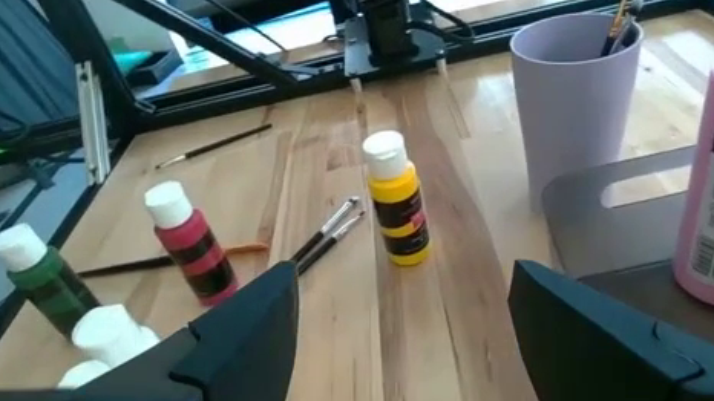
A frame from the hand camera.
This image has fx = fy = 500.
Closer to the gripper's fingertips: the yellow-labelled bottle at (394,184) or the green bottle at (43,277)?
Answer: The yellow-labelled bottle
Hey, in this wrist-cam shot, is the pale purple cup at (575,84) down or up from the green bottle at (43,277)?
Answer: Up
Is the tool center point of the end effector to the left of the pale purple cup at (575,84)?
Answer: Yes
